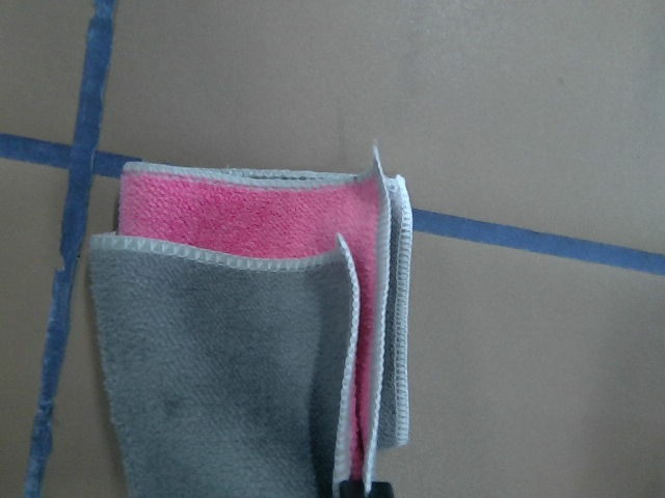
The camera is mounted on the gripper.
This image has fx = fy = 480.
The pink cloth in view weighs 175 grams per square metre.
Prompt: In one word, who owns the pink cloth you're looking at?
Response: Unknown

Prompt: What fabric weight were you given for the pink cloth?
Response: 175 grams per square metre

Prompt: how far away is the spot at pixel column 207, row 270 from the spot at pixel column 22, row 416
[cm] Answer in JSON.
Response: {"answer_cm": 10.4}

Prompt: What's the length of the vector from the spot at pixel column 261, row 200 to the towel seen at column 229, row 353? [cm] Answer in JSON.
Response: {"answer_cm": 6.7}

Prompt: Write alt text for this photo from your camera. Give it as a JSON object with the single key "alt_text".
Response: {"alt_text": "Grey and pink cloths with pale stitched edges stacked on a tan surface marked with crossing strips of blue tape."}

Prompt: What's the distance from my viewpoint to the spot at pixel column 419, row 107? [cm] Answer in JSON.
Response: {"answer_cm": 22.1}

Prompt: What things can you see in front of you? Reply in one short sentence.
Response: I see grey and pink cloths and strips of blue tape on a tan surface.

